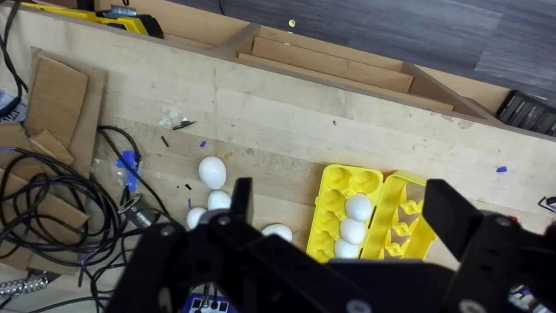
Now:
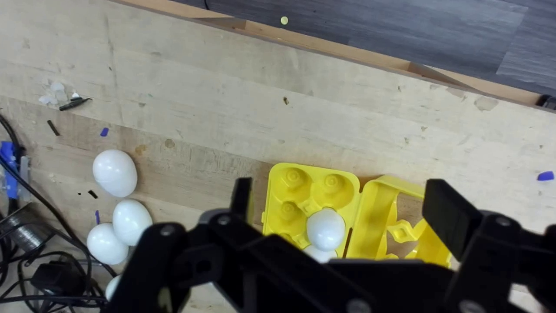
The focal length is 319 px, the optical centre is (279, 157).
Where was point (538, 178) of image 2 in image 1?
[497, 170]
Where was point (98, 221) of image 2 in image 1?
[189, 206]
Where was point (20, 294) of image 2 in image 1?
[122, 261]
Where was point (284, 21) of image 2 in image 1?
[292, 24]
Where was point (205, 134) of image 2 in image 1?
[276, 144]
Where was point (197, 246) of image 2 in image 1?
on the gripper
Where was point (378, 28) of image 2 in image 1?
[375, 31]
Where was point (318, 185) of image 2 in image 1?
[354, 178]
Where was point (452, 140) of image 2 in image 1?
[443, 147]
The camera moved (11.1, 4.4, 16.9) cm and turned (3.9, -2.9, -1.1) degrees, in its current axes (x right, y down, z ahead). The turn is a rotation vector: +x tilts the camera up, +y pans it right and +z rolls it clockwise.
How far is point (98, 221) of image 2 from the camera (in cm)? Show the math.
Same point in image 1: (189, 206)
Lens distortion: small
With the camera's turn undone = (189, 206) rotated by (-3.9, 2.9, 1.1) degrees = (204, 226)
Shift in x = 204 - 98 = 106 px
Pixels from centre = 204 - 279 = -75 px
Depth = (focal length * move right - pixels from centre * move ahead) / shift = (319 * 11.1 - (-75) * 16.9) / 106 = (3540.9 - (-1267.5)) / 106 = 4808.4 / 106 = 45.4 cm
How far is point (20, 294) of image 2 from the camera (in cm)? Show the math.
Same point in image 1: (122, 261)
Lens distortion: small
With the camera's turn undone = (122, 261) rotated by (-3.9, 2.9, 1.1) degrees = (136, 280)
Shift in x = 136 - 20 = 116 px
Pixels from centre = 136 - 279 = -143 px
Depth = (focal length * move right - pixels from centre * move ahead) / shift = (319 * 11.1 - (-143) * 16.9) / 116 = (3540.9 - (-2416.7)) / 116 = 5957.6 / 116 = 51.4 cm
